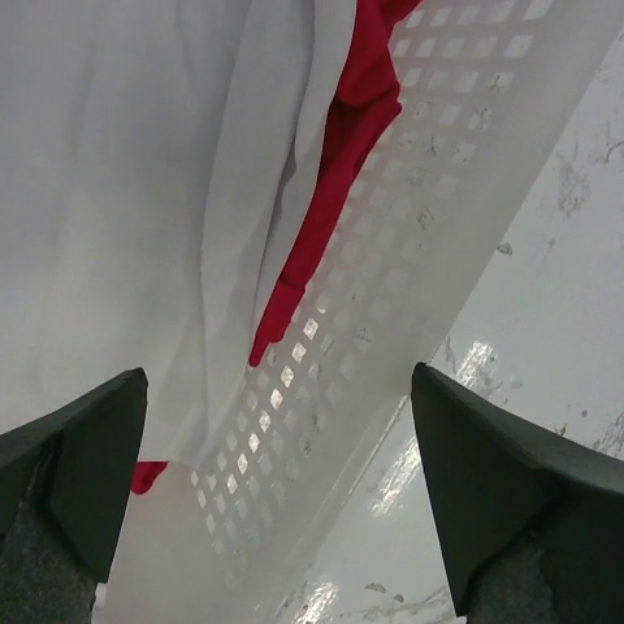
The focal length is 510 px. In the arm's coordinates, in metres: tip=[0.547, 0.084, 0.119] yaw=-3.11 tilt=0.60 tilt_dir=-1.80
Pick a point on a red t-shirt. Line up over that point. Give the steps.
Red t-shirt: at (341, 144)
Where the gripper would land: (256, 325)
Offset right in the image ≈ 0.031 m
Offset up in the image ≈ 0.066 m
Image right, in the arm's axes = (cos(yaw), sin(yaw)) = (cos(-3.11), sin(-3.11)) = (-1.000, -0.032)
Image up, in the arm's axes = (-sin(yaw), cos(yaw)) = (0.032, -1.000)
Move = offset right × image right + offset up × image up = 0.031 × (-1.000, -0.032) + 0.066 × (0.032, -1.000) = (-0.029, -0.067) m
New position = tip + move = (0.547, 0.084) + (-0.029, -0.067) = (0.518, 0.017) m
Distance to move = √((-0.029)² + (-0.067)²) = 0.073 m
Lined up before moving (within 0.02 m)? 0.073 ≥ 0.02, so no
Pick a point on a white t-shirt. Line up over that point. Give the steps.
White t-shirt: at (30, 170)
Where the gripper would land: (256, 325)
Offset right in the image ≈ -0.073 m
Offset up in the image ≈ 0.058 m
Image right, in the arm's axes = (cos(yaw), sin(yaw)) = (cos(-3.11), sin(-3.11)) = (-1.000, -0.032)
Image up, in the arm's axes = (-sin(yaw), cos(yaw)) = (0.032, -1.000)
Move = offset right × image right + offset up × image up = -0.073 × (-1.000, -0.032) + 0.058 × (0.032, -1.000) = (0.075, -0.056) m
New position = tip + move = (0.547, 0.084) + (0.075, -0.056) = (0.622, 0.028) m
Distance to move = √(0.075² + (-0.056)²) = 0.094 m
Lined up before moving (within 0.02 m)? 0.094 ≥ 0.02, so no
